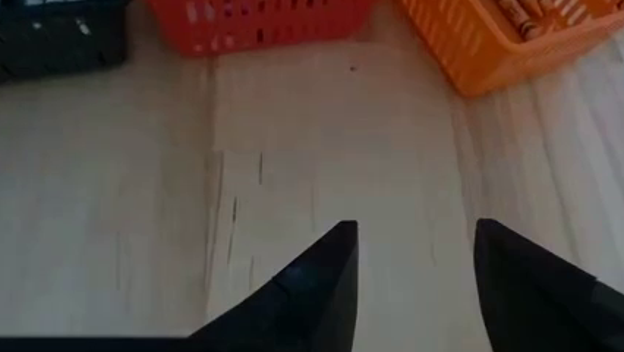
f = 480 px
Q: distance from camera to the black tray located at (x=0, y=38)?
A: around 18.7 cm
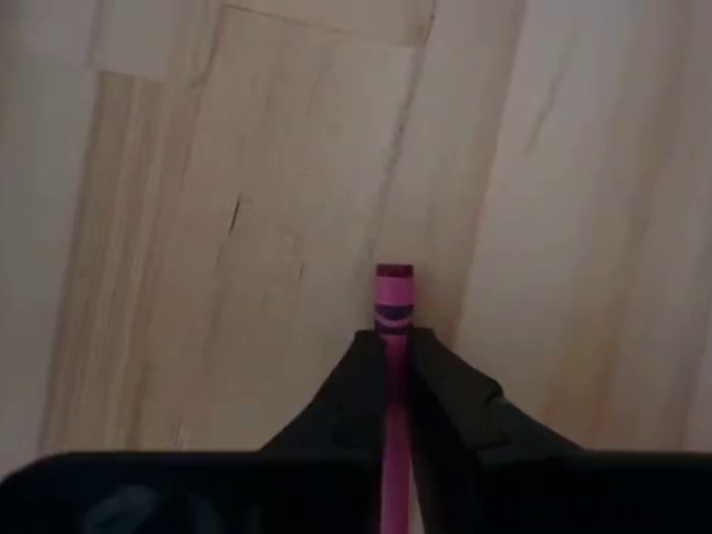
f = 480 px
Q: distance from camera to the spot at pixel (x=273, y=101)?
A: around 10.0 cm
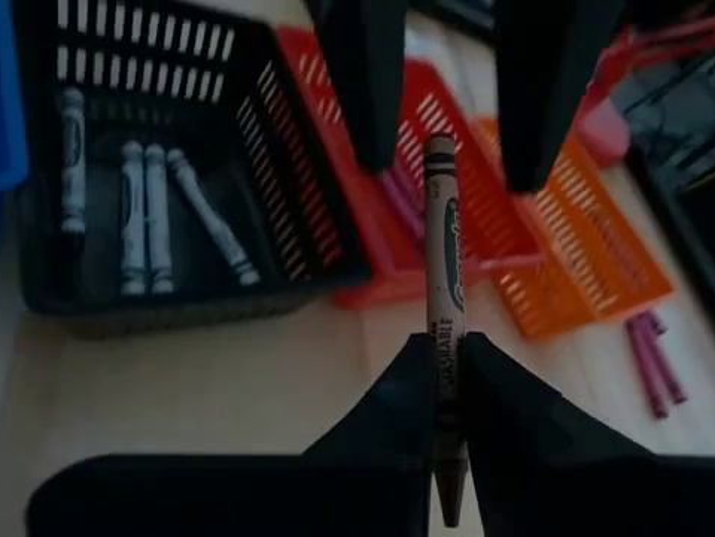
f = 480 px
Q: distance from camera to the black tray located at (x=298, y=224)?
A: around 22.5 cm
